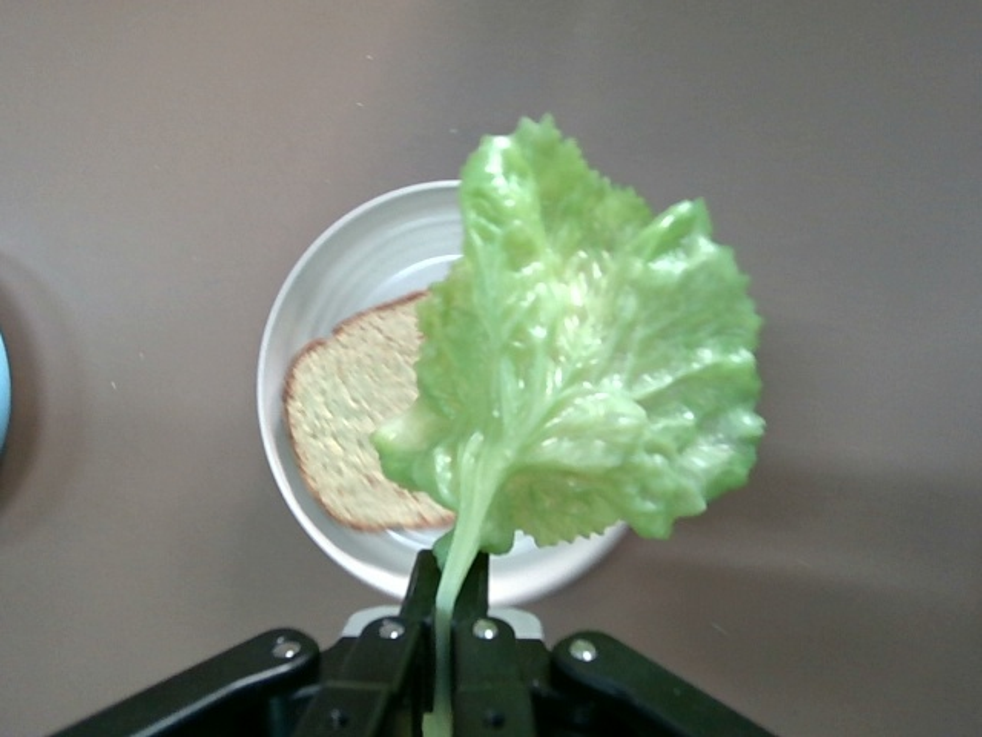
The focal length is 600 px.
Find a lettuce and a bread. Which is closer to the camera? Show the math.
Lettuce: at (588, 380), depth ≈ 16.1 cm
Bread: at (353, 376), depth ≈ 28.9 cm
Depths: 16.1 < 28.9
Answer: lettuce
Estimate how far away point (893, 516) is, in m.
0.252
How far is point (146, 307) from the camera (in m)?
0.348
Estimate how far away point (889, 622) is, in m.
0.253
